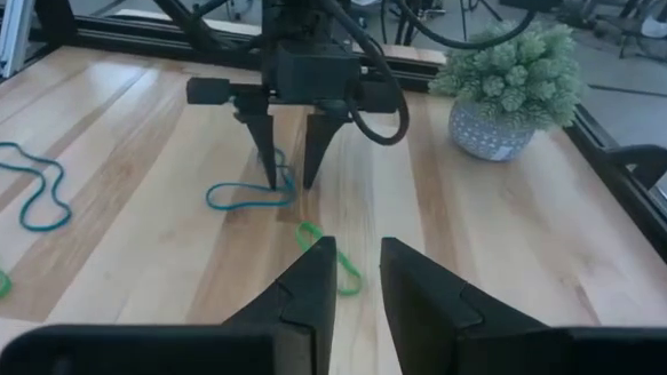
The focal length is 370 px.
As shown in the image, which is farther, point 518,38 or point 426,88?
point 426,88

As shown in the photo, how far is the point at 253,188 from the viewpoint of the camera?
0.354 m

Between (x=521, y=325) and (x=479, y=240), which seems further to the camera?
(x=479, y=240)

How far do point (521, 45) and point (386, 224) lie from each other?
0.217 m

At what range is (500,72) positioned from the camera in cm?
36.4

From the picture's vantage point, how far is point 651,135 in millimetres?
2405

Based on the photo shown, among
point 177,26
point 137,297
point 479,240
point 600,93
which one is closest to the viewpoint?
point 137,297

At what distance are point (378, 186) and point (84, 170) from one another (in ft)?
0.926

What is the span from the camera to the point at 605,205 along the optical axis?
402 millimetres

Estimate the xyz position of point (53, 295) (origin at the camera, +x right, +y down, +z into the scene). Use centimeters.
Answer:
(-19.2, 7.4, 24.8)

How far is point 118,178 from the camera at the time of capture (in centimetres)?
34.0

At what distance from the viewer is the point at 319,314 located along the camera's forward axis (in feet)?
0.208

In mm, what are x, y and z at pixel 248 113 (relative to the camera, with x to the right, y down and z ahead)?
(-73, -64, 319)

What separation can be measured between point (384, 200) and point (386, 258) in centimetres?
26.8

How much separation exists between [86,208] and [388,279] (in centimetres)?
30.9

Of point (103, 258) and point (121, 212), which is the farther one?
point (121, 212)

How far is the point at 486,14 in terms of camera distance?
3.580 m

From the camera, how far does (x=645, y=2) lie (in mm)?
3457

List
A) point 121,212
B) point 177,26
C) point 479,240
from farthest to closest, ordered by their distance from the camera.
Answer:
1. point 177,26
2. point 479,240
3. point 121,212

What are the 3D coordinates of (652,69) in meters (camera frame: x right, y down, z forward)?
(2.765, -1.027, 3.263)

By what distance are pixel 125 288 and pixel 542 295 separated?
32.1cm

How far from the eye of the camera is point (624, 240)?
1.192 feet

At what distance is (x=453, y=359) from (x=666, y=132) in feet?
10.609
